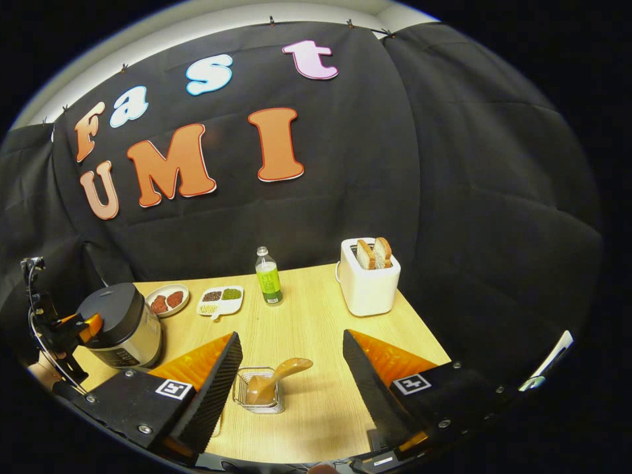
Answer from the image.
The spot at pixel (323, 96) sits 605 millimetres from the camera.
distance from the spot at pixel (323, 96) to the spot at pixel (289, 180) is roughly 396 millimetres
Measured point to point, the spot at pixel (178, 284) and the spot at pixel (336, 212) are 729 millimetres apart.
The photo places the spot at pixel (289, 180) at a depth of 720 millimetres.
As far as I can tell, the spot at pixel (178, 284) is 715 millimetres from the camera.
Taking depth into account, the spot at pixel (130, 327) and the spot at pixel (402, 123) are 1132 millimetres apart.
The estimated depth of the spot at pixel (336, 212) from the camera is 790 millimetres.
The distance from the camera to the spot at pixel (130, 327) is 290 millimetres.
